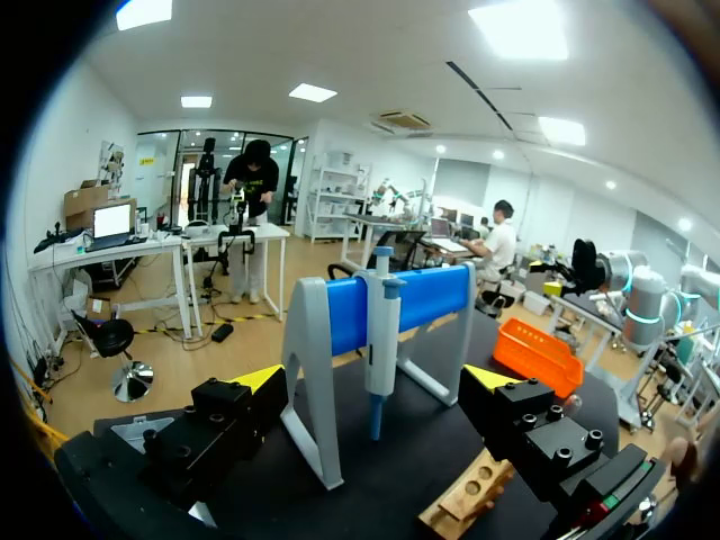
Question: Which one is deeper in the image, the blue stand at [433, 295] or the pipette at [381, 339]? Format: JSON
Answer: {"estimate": "blue stand"}

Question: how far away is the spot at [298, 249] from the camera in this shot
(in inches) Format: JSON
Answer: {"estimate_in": 155.7}

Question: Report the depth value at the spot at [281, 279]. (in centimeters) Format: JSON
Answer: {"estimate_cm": 174.0}

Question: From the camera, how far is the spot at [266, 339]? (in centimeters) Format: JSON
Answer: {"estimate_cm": 165.0}

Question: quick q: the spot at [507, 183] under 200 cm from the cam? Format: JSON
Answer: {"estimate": false}

